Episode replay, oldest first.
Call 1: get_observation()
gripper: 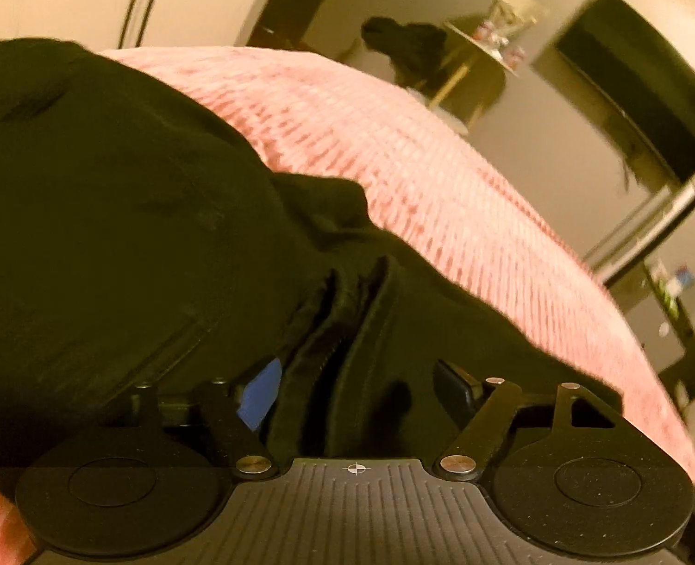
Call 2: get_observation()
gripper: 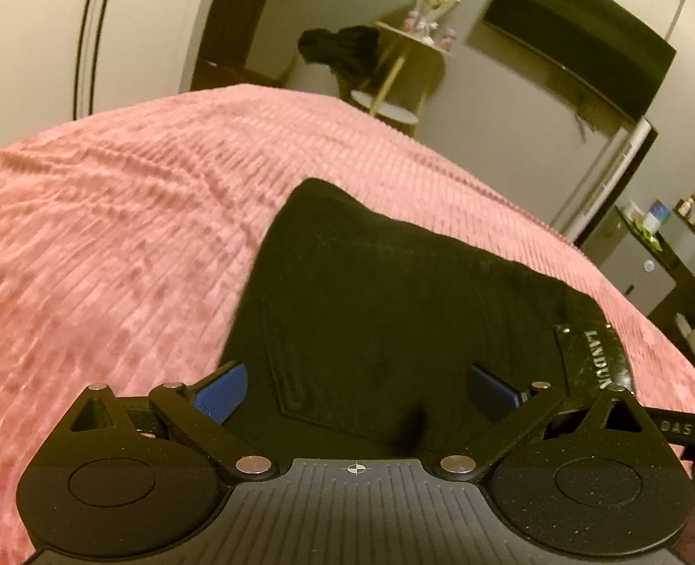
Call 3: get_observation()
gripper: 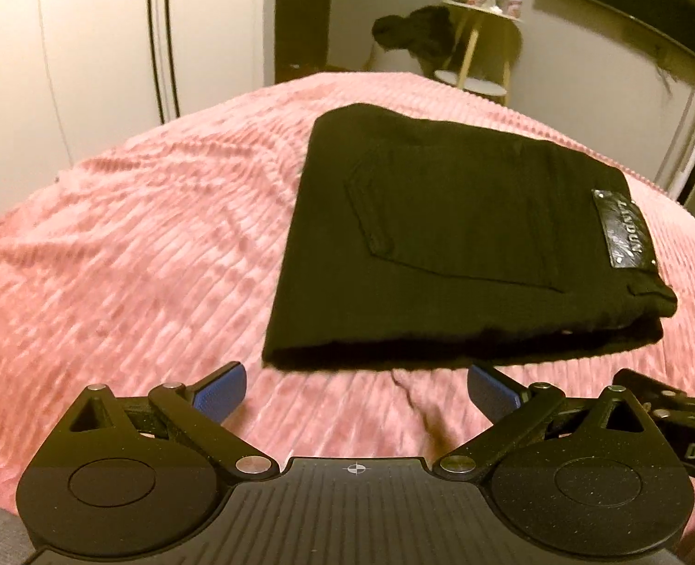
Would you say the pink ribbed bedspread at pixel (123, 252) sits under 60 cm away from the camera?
yes
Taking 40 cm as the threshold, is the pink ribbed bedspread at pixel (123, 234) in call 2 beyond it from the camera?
no
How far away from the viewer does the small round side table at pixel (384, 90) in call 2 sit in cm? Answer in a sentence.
The camera is 151.9 cm from the small round side table at pixel (384, 90) in call 2.
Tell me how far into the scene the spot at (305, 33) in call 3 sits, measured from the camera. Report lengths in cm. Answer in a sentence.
I'd estimate 230.7 cm.
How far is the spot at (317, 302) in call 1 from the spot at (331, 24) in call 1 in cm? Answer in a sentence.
They're about 264.4 cm apart.
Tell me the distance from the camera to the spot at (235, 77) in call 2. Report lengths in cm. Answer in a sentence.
I'd estimate 225.2 cm.
